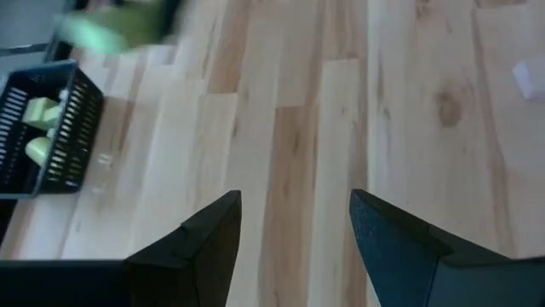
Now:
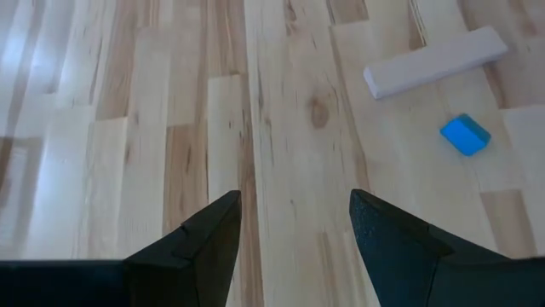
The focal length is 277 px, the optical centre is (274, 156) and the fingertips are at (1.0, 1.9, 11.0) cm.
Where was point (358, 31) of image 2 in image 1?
[510, 16]
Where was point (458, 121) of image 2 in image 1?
out of view
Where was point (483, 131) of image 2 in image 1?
out of view
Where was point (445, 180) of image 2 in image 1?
out of view
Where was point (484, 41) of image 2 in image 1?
out of view
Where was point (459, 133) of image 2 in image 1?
out of view
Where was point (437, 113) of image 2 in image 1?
out of view
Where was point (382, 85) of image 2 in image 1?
[538, 84]
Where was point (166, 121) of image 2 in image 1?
[275, 101]
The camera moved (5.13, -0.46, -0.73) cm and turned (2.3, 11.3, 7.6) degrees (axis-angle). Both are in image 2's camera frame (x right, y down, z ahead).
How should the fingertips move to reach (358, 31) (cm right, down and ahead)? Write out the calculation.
In image 1: (510, 16)
Lens distortion: small
With the camera's turn undone = (510, 16) rotated by (-2.3, -11.3, -7.6) degrees = (409, 23)
Parallax in x = 409 - 358 = 51 px
Pixels from centre = 409 - 274 = 135 px
Depth = (focal length * move right - pixels from centre * move ahead) / parallax = (277 * 5.13 - 135 * (-0.73)) / 51 = (1421.01 - (-98.55)) / 51 = 1519.56 / 51 = 29.8 cm
Right of the camera: about 9.1 cm
Down from the camera: about -13.6 cm
From the fingertips = (right, down, depth) - fingertips = (9.1, -13.6, 29.8) - (1.0, 1.9, 11.0) = (8.1, -15.5, 18.8) cm
Between the fingers? no
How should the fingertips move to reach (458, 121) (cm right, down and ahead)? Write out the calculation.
In image 1: out of view, so can't triangulate
Depth by eye: about 22.7 cm
Right of the camera: about 15.3 cm
Down from the camera: about -2.9 cm
From the fingertips = (right, down, depth) - fingertips = (15.3, -2.9, 22.7) - (1.0, 1.9, 11.0) = (14.3, -4.8, 11.7) cm
Between the fingers? no
